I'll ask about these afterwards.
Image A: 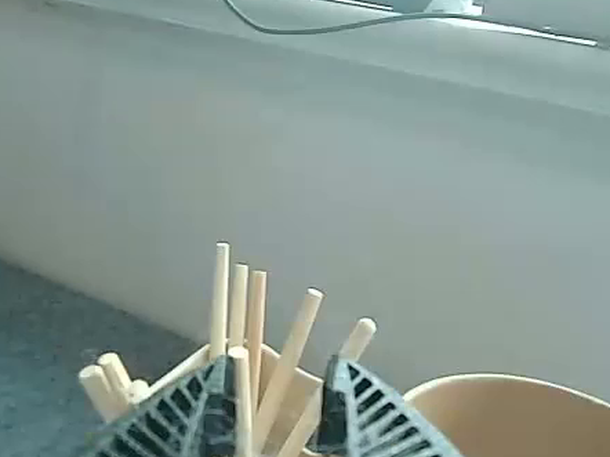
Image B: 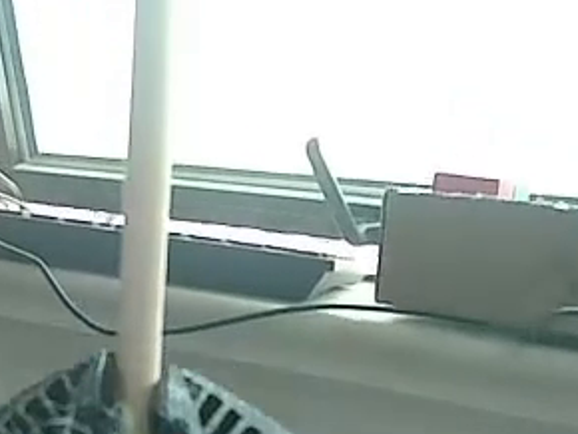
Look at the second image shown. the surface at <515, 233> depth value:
37 centimetres
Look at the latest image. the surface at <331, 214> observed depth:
78 centimetres
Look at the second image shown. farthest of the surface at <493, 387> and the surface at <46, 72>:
The surface at <46, 72>
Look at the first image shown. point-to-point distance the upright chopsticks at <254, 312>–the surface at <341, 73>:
22 centimetres
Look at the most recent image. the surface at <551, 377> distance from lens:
36 centimetres
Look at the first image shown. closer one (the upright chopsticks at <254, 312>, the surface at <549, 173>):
The upright chopsticks at <254, 312>
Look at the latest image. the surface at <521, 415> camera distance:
37 centimetres
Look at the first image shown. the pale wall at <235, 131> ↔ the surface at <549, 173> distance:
21 centimetres
